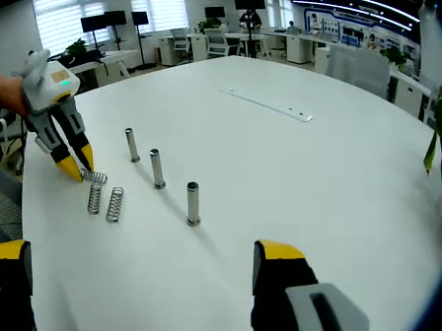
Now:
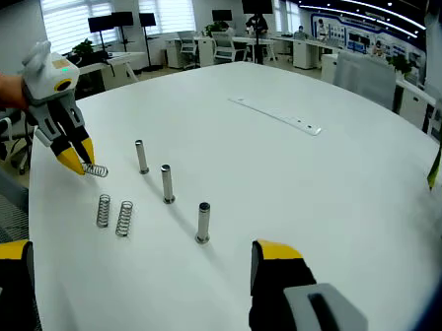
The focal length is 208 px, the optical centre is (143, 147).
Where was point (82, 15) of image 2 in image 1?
[75, 15]
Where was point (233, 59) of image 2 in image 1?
[226, 55]
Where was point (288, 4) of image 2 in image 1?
[281, 0]
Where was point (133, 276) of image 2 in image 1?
[125, 262]
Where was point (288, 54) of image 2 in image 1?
[282, 49]
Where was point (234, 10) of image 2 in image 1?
[226, 6]
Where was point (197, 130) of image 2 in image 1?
[189, 120]
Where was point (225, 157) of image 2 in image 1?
[216, 144]
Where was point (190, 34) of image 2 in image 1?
[183, 32]
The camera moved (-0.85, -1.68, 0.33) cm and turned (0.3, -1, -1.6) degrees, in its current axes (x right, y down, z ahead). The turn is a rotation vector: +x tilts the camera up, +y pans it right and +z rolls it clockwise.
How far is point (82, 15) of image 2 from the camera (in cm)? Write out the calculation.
Match in image 1: (75, 15)
Lens distortion: too large to triangulate
Depth by eye ≈ 381.9 cm
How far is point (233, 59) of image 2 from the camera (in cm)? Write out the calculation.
Match in image 1: (226, 55)
Lens distortion: too large to triangulate
Depth by eye ≈ 316.3 cm
